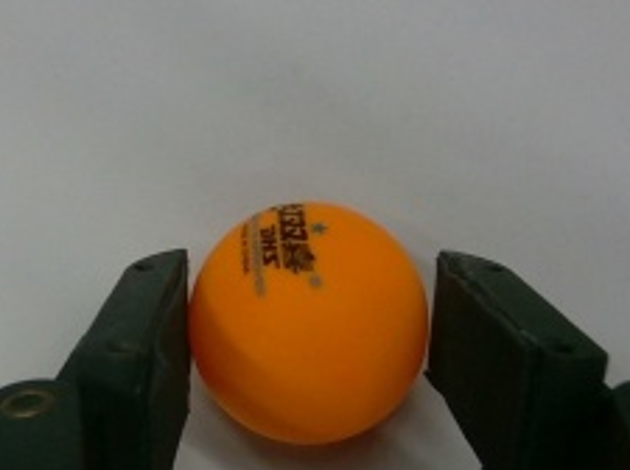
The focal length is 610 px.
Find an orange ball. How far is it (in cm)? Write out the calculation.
Pixel: (306, 303)
Endpoints: (309, 202), (309, 443)
Size in pixels = 443 - 202 = 241 px
Actual size ~ 3.5 cm
Distance from the camera = focal length * actual size / size in pixels = 610 * 3.5 / 241 = 8.9 cm
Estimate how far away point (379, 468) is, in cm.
11.4
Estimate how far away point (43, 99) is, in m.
0.138
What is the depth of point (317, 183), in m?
0.133
